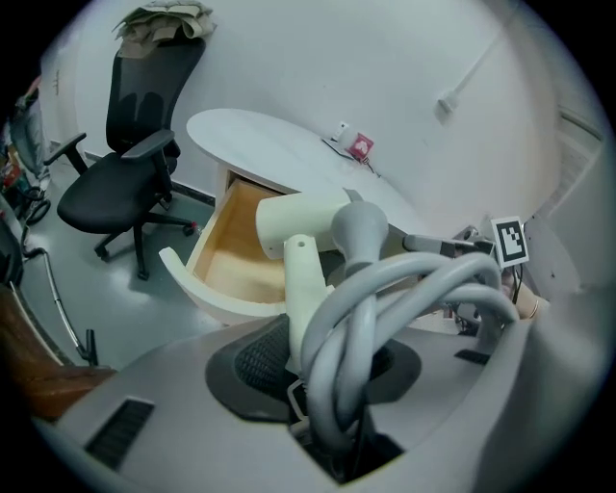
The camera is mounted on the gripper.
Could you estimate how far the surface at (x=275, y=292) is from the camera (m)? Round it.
approx. 0.34 meters
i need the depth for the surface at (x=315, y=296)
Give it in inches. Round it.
approx. 4 inches
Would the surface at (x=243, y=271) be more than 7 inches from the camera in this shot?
yes
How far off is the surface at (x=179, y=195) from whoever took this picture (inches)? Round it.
approx. 34 inches
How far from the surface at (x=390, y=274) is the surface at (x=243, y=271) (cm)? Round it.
approx. 33 centimeters
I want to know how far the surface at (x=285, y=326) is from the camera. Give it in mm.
approx. 100 millimeters
